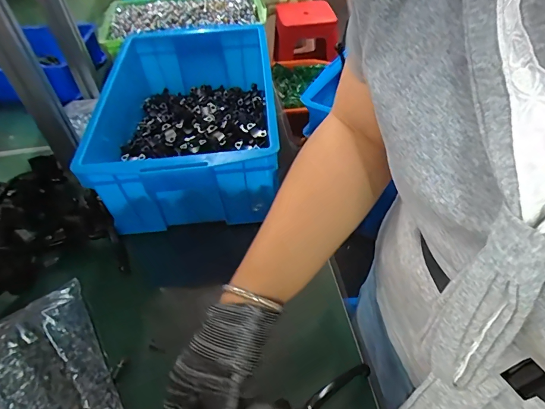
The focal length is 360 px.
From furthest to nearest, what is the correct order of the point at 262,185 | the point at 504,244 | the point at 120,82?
the point at 120,82 → the point at 262,185 → the point at 504,244

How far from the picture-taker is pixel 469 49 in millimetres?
144

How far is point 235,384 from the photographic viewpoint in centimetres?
29.3

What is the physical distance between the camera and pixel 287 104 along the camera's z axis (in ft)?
5.434

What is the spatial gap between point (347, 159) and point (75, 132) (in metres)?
0.626

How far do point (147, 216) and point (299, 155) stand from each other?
1.084 ft

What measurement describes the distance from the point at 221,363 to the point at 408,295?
0.162 meters

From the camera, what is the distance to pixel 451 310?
163 millimetres

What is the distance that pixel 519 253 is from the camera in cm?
12.4

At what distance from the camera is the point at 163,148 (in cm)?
62.8

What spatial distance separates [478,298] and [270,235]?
0.754ft

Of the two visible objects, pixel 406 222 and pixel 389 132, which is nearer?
pixel 389 132

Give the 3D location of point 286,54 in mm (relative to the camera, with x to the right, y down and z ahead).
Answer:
(76, -793, 1926)

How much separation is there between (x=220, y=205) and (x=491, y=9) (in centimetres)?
48.9

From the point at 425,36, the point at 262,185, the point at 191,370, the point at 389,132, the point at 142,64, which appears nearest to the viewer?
the point at 425,36

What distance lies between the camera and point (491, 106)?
139 millimetres

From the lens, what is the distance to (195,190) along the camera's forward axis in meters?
0.556

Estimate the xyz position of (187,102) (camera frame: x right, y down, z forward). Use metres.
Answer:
(-0.186, -0.223, 0.795)

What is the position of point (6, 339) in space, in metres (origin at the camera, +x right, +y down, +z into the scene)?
(-0.334, 0.169, 0.456)

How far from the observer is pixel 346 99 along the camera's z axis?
36.0 cm

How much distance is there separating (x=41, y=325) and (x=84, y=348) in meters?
0.063

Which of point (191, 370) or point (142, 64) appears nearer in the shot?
point (191, 370)

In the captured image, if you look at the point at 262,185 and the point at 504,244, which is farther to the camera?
the point at 262,185
